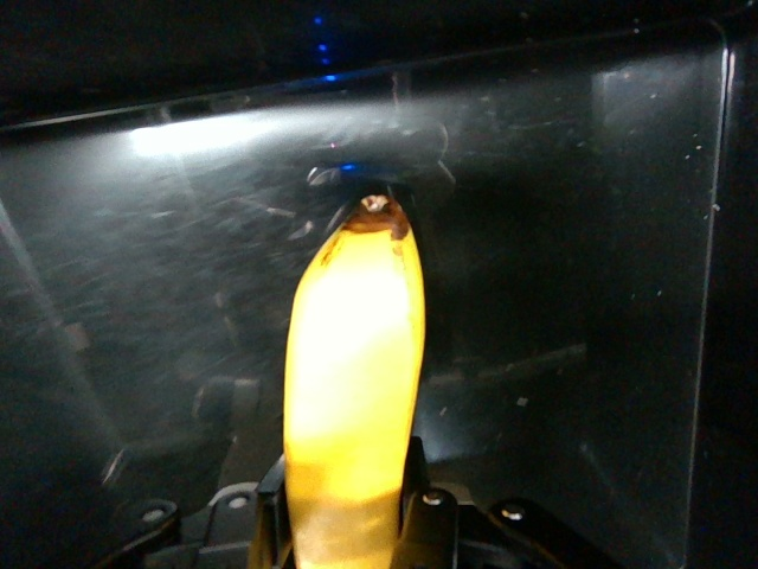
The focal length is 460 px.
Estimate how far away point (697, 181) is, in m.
0.14
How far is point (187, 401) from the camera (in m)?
0.16
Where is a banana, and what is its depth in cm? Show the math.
Position in the image: (357, 325)
Endpoints: (285, 377), (416, 389)
Apparent size = sqrt((416 - 285)^2 + (389 - 377)^2) = 132 px
Real size ≈ 3.2 cm
Distance from the camera = focal length * real size / apparent size = 460 * 3.2 / 132 = 11.2 cm
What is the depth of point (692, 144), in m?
0.14
